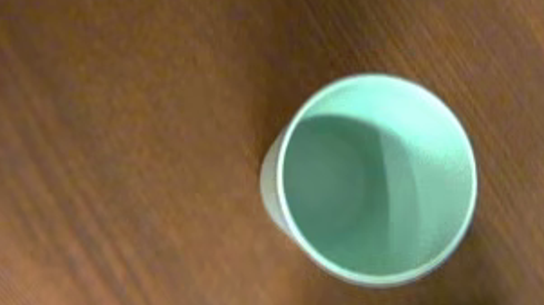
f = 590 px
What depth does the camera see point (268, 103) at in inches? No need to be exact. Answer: 12
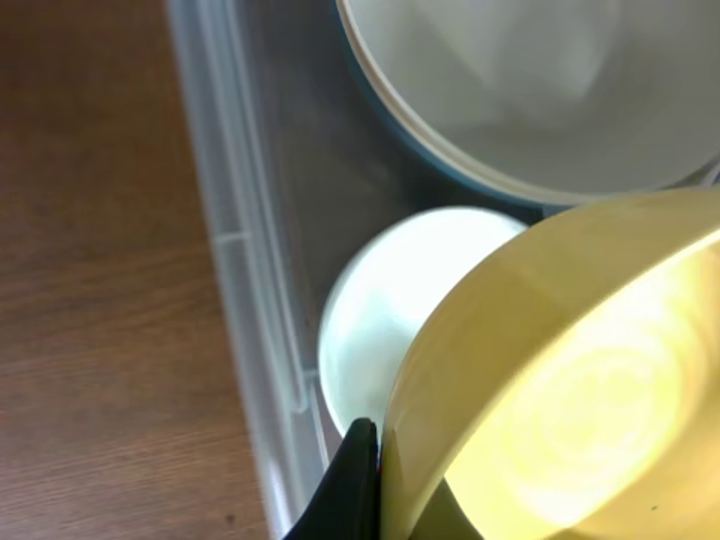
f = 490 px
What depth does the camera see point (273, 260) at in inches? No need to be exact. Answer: 10
